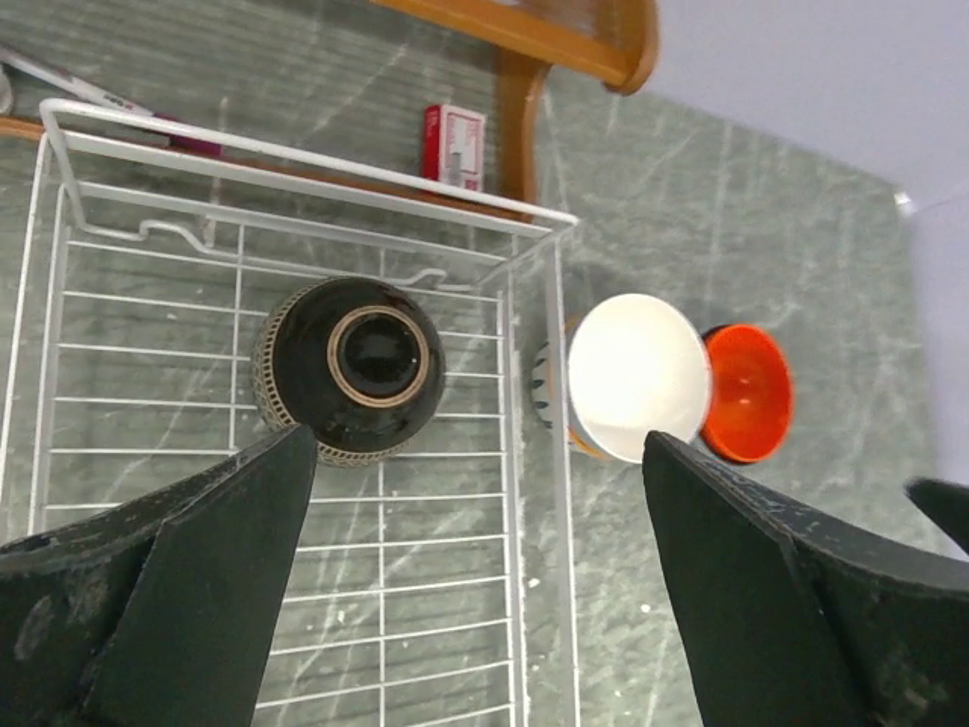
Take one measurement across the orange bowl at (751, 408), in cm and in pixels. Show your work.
Real size ≈ 11.5 cm
Edge pixels: (746, 462), (750, 325)
Size in pixels = √((750 − 746)² + (462 − 325)²) = 137 px
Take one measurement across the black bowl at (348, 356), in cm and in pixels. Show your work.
Real size ≈ 10.2 cm
Edge pixels: (270, 314), (426, 420)
Size in pixels = √((426 − 270)² + (420 − 314)²) = 189 px
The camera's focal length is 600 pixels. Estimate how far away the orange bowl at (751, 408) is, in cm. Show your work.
Depth = focal length × real size ÷ size in pixels = 600 × 11.5 ÷ 137 = 50.4 cm
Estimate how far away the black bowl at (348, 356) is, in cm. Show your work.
Depth = focal length × real size ÷ size in pixels = 600 × 10.2 ÷ 189 = 32.4 cm
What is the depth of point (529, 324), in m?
0.477
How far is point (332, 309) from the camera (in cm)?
30.3
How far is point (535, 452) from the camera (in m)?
0.462
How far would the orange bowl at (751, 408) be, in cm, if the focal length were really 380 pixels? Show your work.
Depth = focal length × real size ÷ size in pixels = 380 × 11.5 ÷ 137 = 31.9 cm
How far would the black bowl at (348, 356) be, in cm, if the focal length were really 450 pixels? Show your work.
Depth = focal length × real size ÷ size in pixels = 450 × 10.2 ÷ 189 = 24.3 cm
